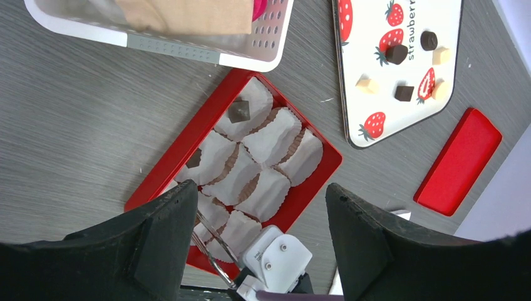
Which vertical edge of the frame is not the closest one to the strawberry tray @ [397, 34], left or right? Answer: Left.
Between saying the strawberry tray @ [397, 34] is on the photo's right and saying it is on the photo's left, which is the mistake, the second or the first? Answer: The second.
